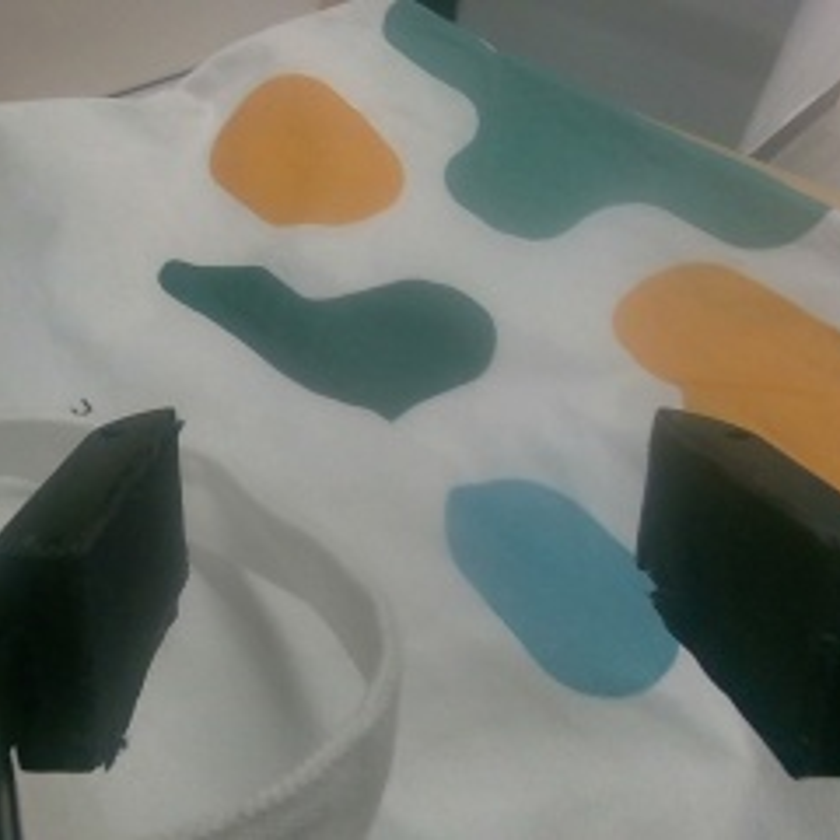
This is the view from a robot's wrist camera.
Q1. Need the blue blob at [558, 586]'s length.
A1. 69 mm.

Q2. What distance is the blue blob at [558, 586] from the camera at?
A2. 200 mm.

